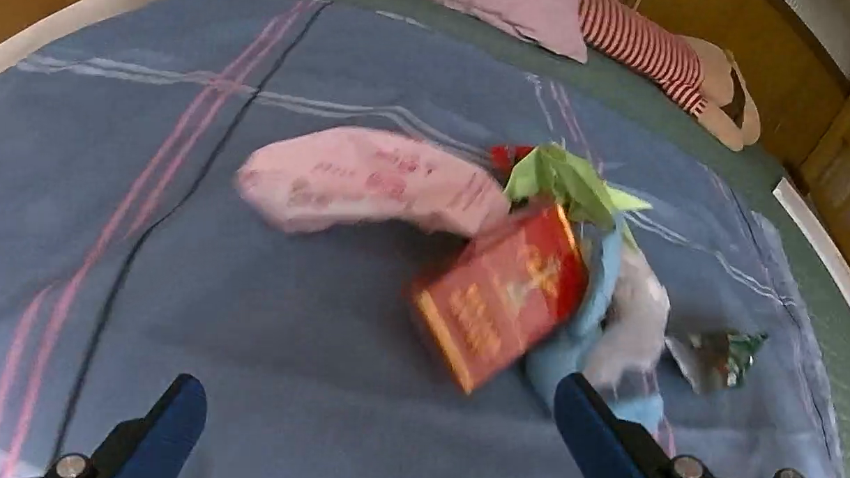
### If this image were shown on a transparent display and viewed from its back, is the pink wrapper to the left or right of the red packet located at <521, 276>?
right

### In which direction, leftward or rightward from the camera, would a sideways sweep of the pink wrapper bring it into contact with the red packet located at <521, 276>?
rightward

